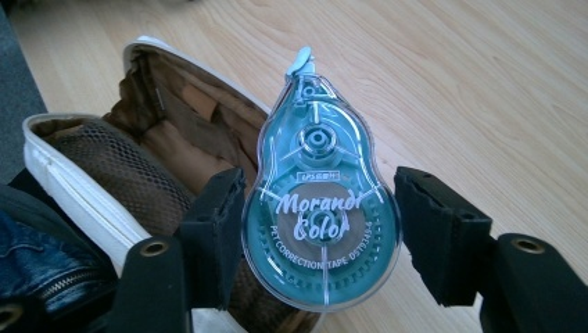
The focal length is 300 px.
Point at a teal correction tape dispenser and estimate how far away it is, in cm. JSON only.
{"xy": [321, 222], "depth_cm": 8.3}
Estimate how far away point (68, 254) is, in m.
0.27
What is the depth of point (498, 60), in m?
0.32
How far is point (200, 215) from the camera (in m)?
0.07
